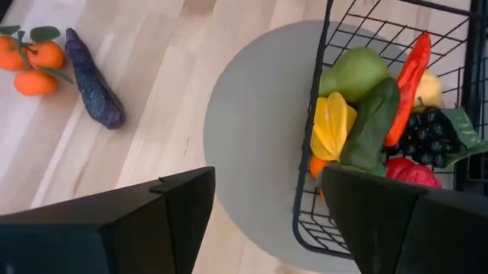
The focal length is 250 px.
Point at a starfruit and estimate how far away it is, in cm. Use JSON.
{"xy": [334, 118], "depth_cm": 30.3}
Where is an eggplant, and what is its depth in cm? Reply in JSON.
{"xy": [104, 106], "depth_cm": 30.9}
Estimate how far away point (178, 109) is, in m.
0.35
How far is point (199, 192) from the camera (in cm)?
8.5
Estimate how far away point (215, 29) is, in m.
0.39
